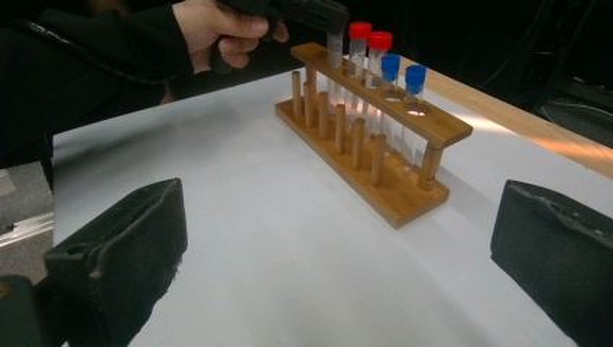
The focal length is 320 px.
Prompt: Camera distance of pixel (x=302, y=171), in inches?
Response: roughly 13.6 in

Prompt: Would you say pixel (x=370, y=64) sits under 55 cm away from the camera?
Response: yes

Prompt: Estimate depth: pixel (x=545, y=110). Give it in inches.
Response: roughly 62.0 in

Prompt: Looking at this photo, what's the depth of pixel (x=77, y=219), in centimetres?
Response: roughly 30.4 cm

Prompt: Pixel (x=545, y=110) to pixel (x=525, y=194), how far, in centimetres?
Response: roughly 192.4 cm

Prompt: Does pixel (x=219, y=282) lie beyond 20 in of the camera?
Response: no

